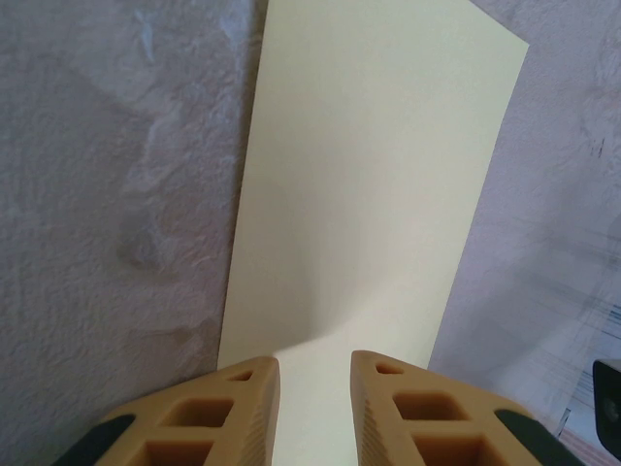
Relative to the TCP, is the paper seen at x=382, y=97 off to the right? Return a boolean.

True

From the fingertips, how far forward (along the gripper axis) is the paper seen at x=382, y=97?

21mm.

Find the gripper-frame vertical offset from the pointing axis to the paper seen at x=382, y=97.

Up 61mm.

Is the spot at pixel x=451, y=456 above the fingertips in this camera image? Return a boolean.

False.

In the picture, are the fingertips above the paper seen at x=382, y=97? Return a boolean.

False.

